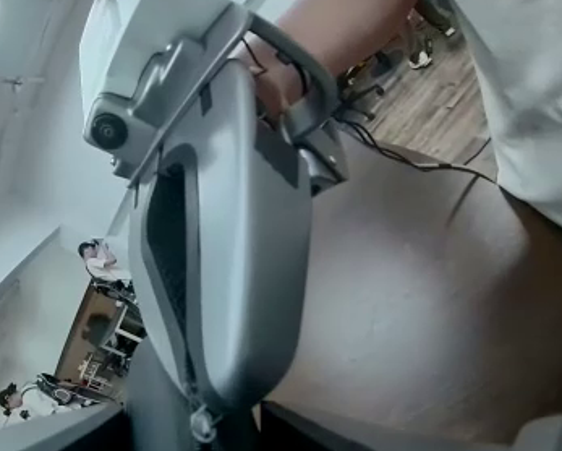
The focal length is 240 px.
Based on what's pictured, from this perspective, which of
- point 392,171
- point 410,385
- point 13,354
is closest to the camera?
point 410,385

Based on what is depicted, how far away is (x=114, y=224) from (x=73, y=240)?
0.679 m

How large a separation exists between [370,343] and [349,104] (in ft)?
9.630

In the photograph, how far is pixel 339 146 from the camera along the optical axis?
0.176 metres

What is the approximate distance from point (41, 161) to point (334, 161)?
378.5 centimetres

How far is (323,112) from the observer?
0.146 meters

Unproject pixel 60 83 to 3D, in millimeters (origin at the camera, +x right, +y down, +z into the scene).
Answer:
(-2324, -1888, 2029)

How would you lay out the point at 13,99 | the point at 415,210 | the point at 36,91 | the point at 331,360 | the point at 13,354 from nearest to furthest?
1. the point at 331,360
2. the point at 415,210
3. the point at 13,99
4. the point at 36,91
5. the point at 13,354

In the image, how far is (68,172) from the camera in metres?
2.438

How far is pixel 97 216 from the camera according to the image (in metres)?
2.779

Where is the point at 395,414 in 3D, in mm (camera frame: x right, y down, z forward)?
(141, 189, 223)

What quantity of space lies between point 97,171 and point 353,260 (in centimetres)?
331.6

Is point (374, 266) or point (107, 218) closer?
point (374, 266)

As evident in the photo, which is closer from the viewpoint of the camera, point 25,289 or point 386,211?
point 386,211

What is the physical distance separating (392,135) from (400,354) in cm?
205.1

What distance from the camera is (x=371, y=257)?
396mm

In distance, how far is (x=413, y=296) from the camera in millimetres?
308

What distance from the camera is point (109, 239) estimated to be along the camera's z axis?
300.3 cm

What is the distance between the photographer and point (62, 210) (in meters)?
2.545

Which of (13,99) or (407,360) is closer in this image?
(407,360)

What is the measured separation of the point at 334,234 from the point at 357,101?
8.905ft

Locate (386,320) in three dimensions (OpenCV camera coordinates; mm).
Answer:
(142, 114, 312)

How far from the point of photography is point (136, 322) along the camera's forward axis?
3854 mm
